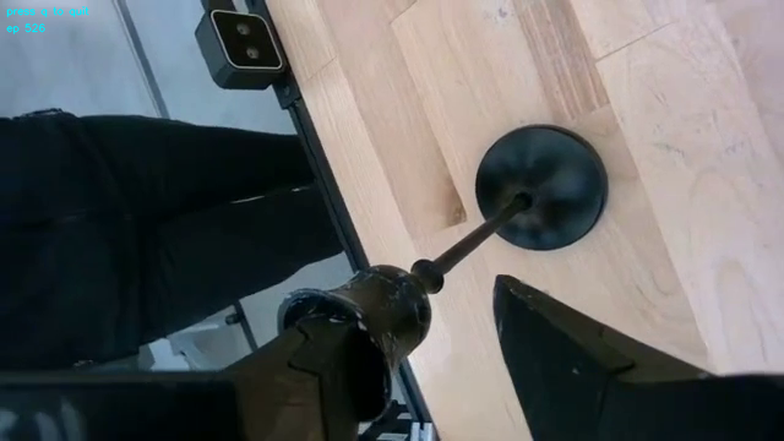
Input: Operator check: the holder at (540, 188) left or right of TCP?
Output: right
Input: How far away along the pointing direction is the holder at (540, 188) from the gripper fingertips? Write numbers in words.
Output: one hundred three millimetres
